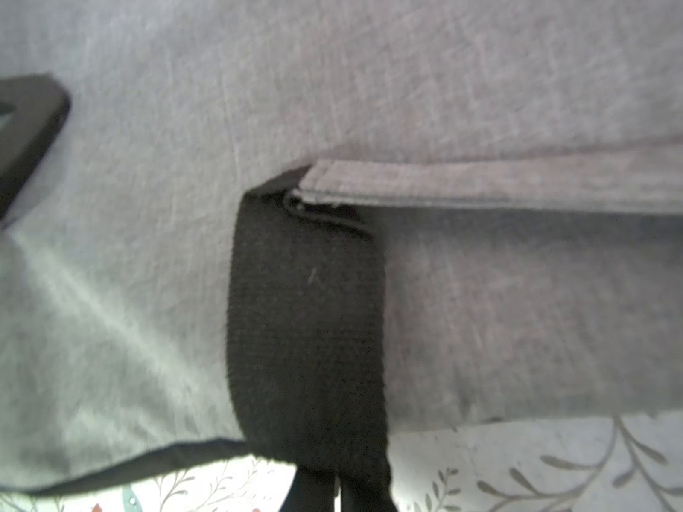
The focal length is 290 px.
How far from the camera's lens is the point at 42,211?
0.316ft

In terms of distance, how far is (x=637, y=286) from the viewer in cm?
6.8

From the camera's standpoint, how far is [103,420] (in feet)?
0.336

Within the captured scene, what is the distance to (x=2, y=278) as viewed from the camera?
0.100 metres

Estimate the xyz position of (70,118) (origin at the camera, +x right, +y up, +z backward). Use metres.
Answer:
(-0.094, 0.044, -0.097)

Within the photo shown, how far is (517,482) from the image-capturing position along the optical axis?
9.1 centimetres

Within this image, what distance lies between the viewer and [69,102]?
0.097 m

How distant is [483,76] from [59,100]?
0.439ft

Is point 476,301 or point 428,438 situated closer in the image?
point 476,301

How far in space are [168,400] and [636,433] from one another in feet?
0.466

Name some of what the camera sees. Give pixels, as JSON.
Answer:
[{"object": "black strap", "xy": [307, 310]}]

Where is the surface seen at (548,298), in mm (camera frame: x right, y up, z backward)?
(52, -10, -73)

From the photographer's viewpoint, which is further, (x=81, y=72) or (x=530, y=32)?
(x=81, y=72)

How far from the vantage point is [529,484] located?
0.295 feet

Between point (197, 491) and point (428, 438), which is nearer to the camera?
point (428, 438)

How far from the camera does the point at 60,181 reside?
0.313 feet

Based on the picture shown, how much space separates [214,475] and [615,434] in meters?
0.139
